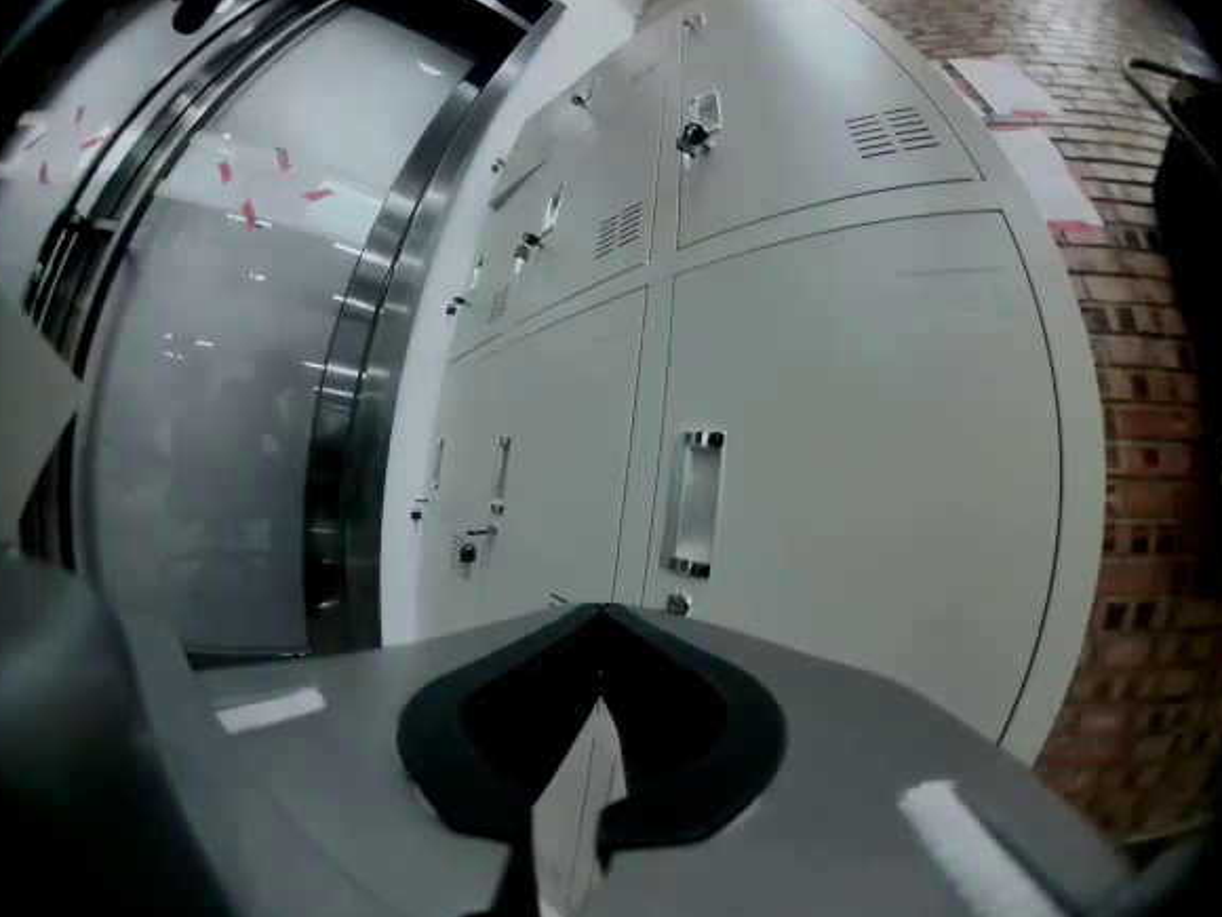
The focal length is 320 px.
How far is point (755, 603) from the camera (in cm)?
18.3
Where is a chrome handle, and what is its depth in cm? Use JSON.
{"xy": [704, 447], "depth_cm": 22.2}
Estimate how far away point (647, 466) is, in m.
0.255
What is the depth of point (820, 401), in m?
0.172
